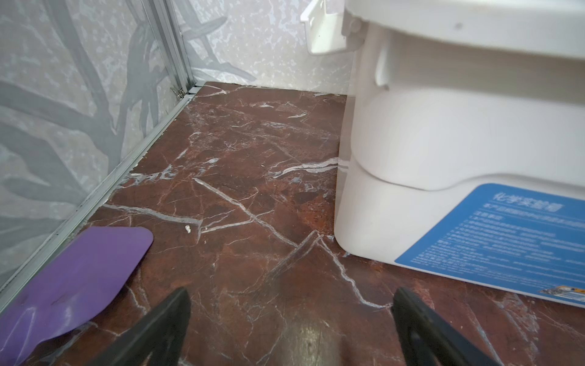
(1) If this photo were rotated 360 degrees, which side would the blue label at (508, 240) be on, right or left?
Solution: right
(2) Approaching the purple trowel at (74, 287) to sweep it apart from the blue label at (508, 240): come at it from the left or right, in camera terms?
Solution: right
